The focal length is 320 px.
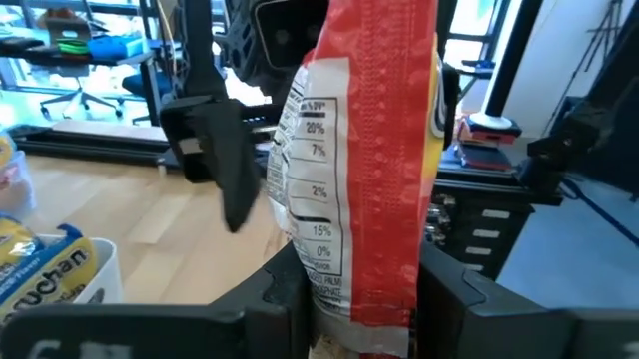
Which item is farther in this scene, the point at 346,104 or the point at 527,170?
the point at 527,170

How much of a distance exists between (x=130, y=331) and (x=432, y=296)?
0.059 metres

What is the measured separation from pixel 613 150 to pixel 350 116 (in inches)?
126.67

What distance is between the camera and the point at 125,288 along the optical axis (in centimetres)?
35.4

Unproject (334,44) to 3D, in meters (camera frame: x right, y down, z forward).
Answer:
(0.002, -0.026, 0.061)

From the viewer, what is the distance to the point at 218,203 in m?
0.507

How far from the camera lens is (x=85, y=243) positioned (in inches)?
10.14

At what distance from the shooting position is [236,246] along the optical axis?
1.394ft

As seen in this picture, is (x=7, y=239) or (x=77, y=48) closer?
(x=7, y=239)

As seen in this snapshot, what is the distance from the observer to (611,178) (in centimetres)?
245.2

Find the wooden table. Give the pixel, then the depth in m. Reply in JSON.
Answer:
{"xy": [120, 203], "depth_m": 0.489}

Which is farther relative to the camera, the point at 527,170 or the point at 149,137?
the point at 149,137

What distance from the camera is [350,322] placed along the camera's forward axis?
7.3cm

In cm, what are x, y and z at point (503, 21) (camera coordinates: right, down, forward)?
(176.4, -157.2, 311.2)

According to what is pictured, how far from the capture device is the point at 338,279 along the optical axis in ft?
0.232

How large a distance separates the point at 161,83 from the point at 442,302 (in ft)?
8.327

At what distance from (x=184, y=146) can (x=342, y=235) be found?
175 millimetres

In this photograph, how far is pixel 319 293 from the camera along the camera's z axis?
2.91 inches

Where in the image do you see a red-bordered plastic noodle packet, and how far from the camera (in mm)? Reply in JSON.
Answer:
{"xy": [359, 159], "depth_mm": 63}
